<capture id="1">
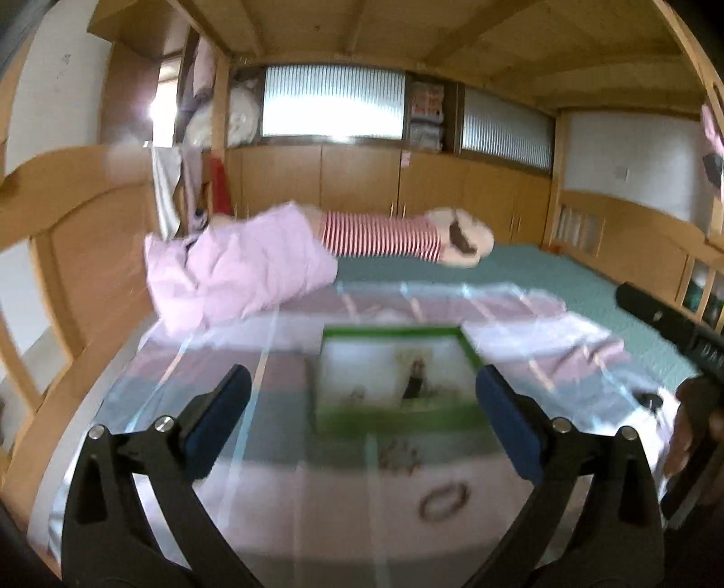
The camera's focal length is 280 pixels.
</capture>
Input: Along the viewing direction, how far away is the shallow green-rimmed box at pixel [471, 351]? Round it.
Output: It's 47 cm away.
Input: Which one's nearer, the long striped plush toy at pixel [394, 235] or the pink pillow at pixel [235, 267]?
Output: The pink pillow, by the look of it.
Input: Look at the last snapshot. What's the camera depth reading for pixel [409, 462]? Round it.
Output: It's 33 cm away.
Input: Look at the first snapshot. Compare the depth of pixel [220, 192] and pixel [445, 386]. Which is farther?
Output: Pixel [220, 192] is farther.
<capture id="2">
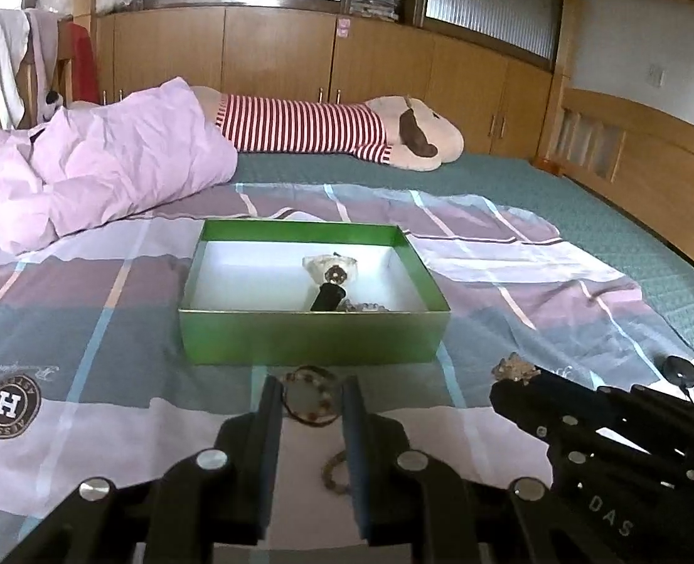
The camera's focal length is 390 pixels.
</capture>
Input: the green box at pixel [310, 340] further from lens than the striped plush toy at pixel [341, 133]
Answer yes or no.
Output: No
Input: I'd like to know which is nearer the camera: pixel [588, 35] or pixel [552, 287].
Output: Going with pixel [552, 287].
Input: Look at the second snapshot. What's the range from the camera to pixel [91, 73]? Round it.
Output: That's 89 cm.
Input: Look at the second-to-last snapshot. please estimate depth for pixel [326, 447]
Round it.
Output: The depth is 35 cm.
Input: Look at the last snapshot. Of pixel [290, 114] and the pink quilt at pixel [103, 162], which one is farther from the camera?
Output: That would be pixel [290, 114].
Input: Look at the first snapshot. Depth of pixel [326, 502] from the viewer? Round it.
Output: Approximately 26 cm.
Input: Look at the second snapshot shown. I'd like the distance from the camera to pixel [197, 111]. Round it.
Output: Approximately 74 cm.
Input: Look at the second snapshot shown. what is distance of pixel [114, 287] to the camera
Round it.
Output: The camera is 45 cm from pixel [114, 287].
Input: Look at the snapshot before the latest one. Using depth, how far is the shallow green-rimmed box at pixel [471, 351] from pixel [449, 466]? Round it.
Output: Best guess: 22 cm.
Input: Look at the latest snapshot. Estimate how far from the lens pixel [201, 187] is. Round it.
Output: About 73 cm from the camera.
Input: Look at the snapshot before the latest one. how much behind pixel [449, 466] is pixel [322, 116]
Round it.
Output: 85 cm behind.
